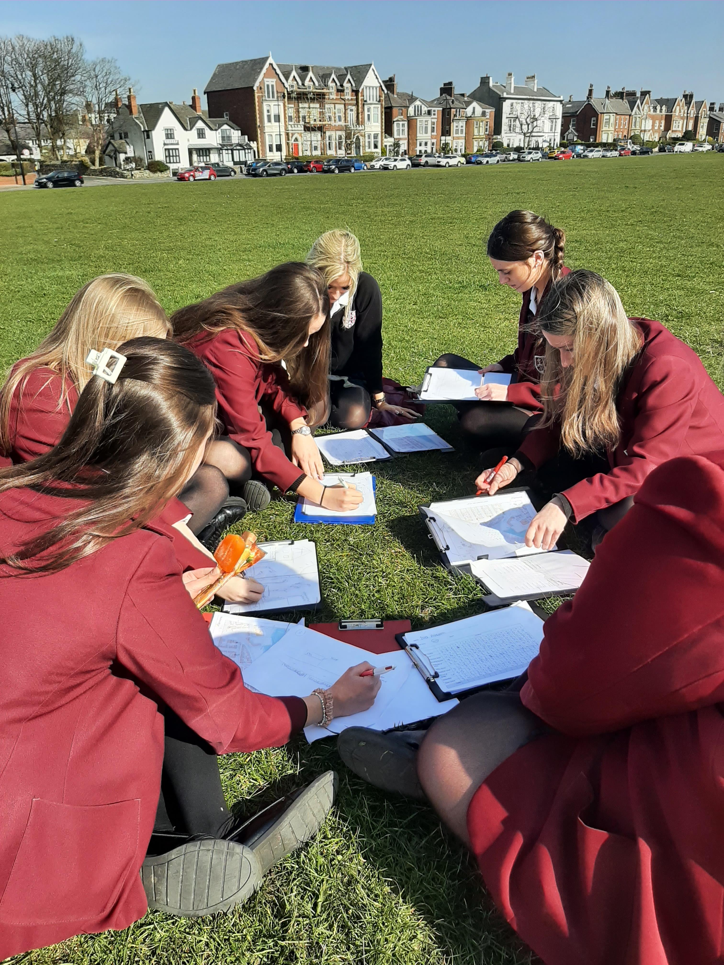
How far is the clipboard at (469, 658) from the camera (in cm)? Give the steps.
Endpoints: (410, 658), (542, 623)
True size: about 29.5 cm
Apparent size = sqrt((542 - 410)^2 + (658 - 623)^2) = 137 px
Focal length: about 720 px
Depth = focal length * true size / apparent size = 720 * 29.5 / 137 = 155.0 cm
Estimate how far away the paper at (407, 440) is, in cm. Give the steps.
Endpoints: (370, 431), (453, 450)
True size: about 32.5 cm
Apparent size = sqrt((453 - 370)^2 + (450 - 431)^2) = 85 px
Depth = focal length * true size / apparent size = 720 * 32.5 / 85 = 275.3 cm
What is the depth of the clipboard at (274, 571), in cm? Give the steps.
Endpoints: (225, 604), (318, 604)
True size: about 23.9 cm
Apparent size = 318 - 225 = 93 px
Depth = focal length * true size / apparent size = 720 * 23.9 / 93 = 185.0 cm
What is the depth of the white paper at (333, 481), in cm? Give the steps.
Endpoints: (298, 505), (375, 505)
True size: about 24.1 cm
Apparent size = 375 - 298 = 77 px
Depth = focal length * true size / apparent size = 720 * 24.1 / 77 = 225.4 cm
